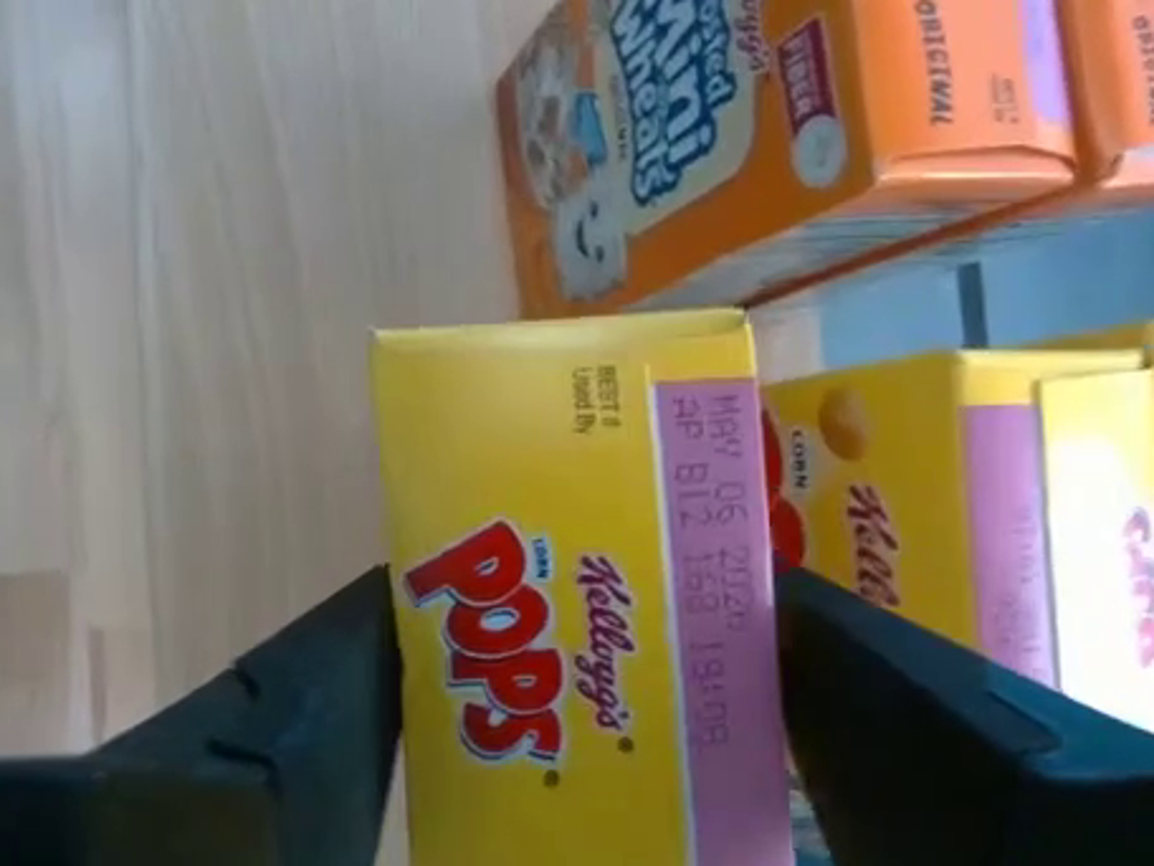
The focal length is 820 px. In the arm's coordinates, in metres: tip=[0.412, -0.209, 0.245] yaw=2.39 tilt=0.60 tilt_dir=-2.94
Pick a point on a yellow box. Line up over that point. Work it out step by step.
Yellow box: pixel (568, 631)
Going straight down, the gripper lands at: (598, 596)
Offset right in the image ≈ -0.013 m
Offset up in the image ≈ -0.002 m
Image right, in the arm's axes = (cos(yaw), sin(yaw)) = (cos(2.39), sin(2.39)) = (-0.731, 0.683)
Image up, in the arm's axes = (-sin(yaw), cos(yaw)) = (-0.683, -0.731)
Move = offset right × image right + offset up × image up = -0.013 × (-0.731, 0.683) + (-0.002) × (-0.683, -0.731) = (0.011, -0.007) m
Goal = tip + move = (0.412, -0.209) + (0.011, -0.007) = (0.423, -0.216) m
Length of the move = √(0.011² + (-0.007)²) = 0.013 m
Already lined up (within 0.02 m)? 0.013 < 0.02, so yes
